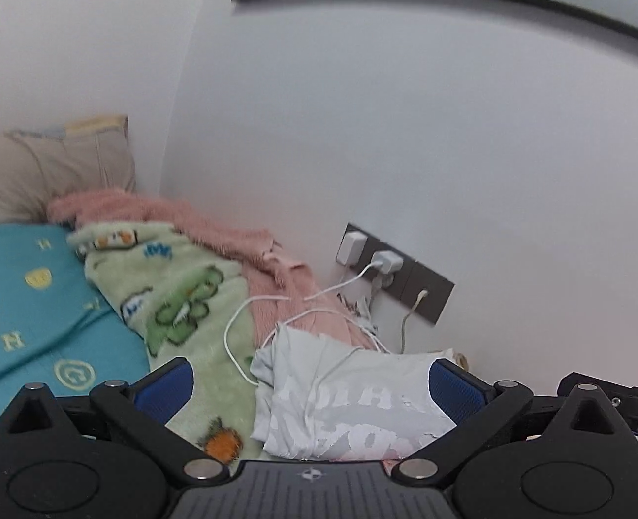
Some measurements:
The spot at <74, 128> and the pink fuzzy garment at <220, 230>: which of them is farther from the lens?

spot at <74, 128>

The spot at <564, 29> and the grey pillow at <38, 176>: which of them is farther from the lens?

grey pillow at <38, 176>

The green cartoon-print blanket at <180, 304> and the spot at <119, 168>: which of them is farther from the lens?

spot at <119, 168>

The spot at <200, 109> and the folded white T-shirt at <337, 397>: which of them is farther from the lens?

spot at <200, 109>

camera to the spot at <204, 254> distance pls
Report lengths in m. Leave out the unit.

0.734

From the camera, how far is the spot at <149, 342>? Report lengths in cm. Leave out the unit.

57.4

